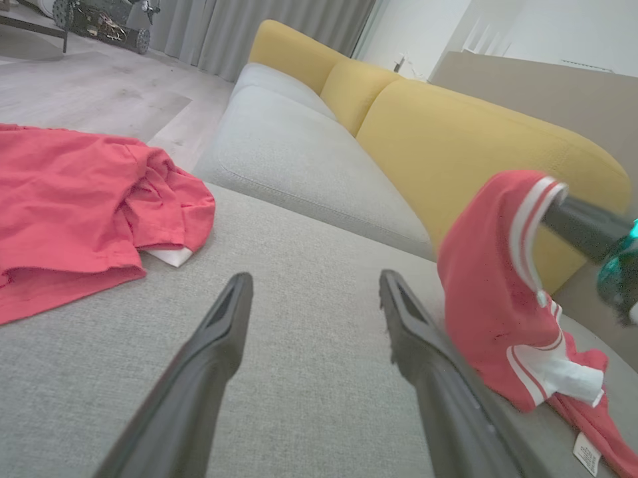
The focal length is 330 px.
1. does the camera sit more than 18 cm from the spot at pixel x=520, y=324
True or false?
True
2. Compute the depth of the spot at pixel x=503, y=70 in camera coordinates. Measure in cm. Answer in a sentence.
In camera coordinates, the spot at pixel x=503, y=70 has a depth of 130.1 cm.
3. Work out whether the spot at pixel x=82, y=202 or the spot at pixel x=616, y=140 is the more distant one. Answer in a sentence.
Comparing how far the spot at pixel x=82, y=202 and the spot at pixel x=616, y=140 are from the camera, the farther is the spot at pixel x=616, y=140.
4. Depth to the spot at pixel x=76, y=318, please. Measure in cm. Answer in a sentence.
The spot at pixel x=76, y=318 has a depth from the camera of 19.5 cm.
5. I'd like the distance from the camera to the spot at pixel x=208, y=109. Measure in cm. Answer in a sentence.
Judging by eye, the spot at pixel x=208, y=109 is 216.8 cm from the camera.
6. How far away does the spot at pixel x=202, y=89 sit from the point where this was shot (cm)? Answer in a sentence.
The photo places the spot at pixel x=202, y=89 at a depth of 257.2 cm.
7. Estimate how far the spot at pixel x=76, y=318 lies from the spot at pixel x=616, y=140 in the physical scene. Measure in cm. Answer in a sentence.
As the crow flies, the spot at pixel x=616, y=140 to the spot at pixel x=76, y=318 is 115.5 cm.
8. What distance is there between the spot at pixel x=503, y=70 and the spot at pixel x=82, y=202 (cm)? Answer in a sentence.
Measured point to point, the spot at pixel x=503, y=70 and the spot at pixel x=82, y=202 are 153.4 cm apart.
